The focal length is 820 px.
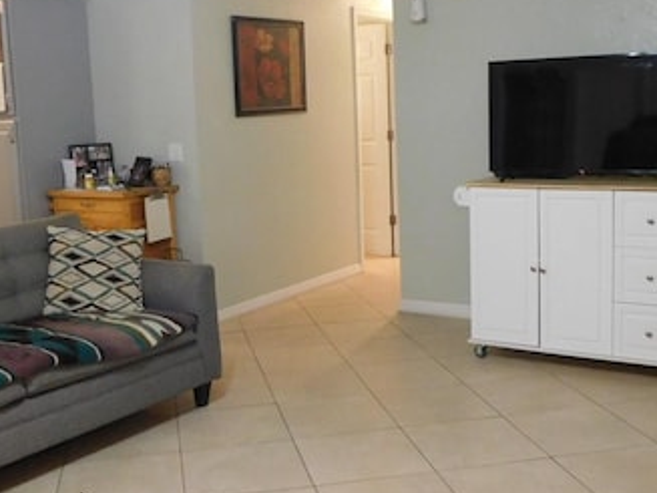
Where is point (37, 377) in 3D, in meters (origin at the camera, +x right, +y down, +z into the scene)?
(-1.08, 0.48, 3.01)

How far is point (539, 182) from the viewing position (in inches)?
164

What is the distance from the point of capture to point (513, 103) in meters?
4.18

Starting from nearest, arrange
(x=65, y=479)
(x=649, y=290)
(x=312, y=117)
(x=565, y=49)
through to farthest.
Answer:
(x=65, y=479), (x=649, y=290), (x=565, y=49), (x=312, y=117)

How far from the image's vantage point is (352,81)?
6222 millimetres

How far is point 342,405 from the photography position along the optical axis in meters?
3.77

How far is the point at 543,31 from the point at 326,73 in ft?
6.01

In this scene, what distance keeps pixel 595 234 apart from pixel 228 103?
2.43m

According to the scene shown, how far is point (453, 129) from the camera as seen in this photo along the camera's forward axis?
493 centimetres

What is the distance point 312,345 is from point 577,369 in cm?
145

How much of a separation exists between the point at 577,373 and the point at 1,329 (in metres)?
2.71

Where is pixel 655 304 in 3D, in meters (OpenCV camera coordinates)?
(1.52, 0.27, 3.85)

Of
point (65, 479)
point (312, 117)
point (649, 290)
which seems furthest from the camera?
point (312, 117)

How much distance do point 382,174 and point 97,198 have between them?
9.32 feet

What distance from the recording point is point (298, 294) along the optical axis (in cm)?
586

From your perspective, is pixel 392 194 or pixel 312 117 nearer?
pixel 312 117

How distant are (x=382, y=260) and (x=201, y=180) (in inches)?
94.6

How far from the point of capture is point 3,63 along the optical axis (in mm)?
4970

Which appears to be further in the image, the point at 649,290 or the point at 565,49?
the point at 565,49

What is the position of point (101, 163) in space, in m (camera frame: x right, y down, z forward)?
(-1.46, -0.53, 5.21)

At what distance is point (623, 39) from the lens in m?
4.38

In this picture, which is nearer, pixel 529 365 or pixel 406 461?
pixel 406 461

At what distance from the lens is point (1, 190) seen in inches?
205
